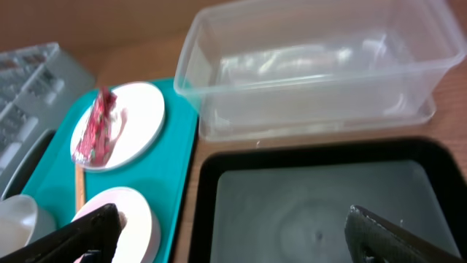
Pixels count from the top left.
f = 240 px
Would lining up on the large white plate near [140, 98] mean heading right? Nope.
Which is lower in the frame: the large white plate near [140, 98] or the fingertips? The fingertips.
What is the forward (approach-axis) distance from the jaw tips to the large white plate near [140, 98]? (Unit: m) 0.373
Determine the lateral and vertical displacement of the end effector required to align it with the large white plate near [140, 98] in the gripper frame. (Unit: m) 0.181 left, 0.065 down
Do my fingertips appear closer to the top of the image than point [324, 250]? Yep.
